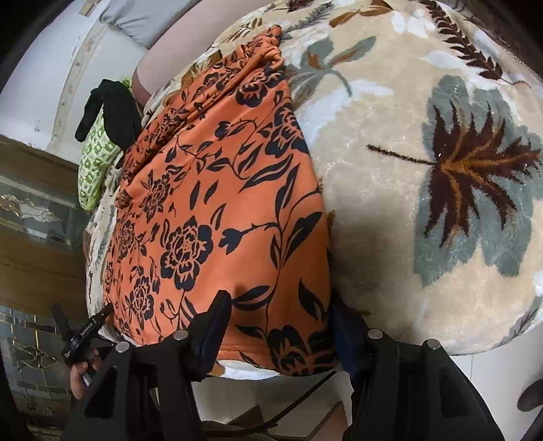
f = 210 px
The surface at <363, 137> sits 11.9 centimetres from the camera.
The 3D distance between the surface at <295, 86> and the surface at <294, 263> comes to 18.0 centimetres.
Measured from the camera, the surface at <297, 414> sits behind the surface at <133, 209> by 23.0 centimetres.
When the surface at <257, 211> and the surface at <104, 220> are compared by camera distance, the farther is the surface at <104, 220>.
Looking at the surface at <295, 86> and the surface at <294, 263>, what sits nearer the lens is the surface at <294, 263>.
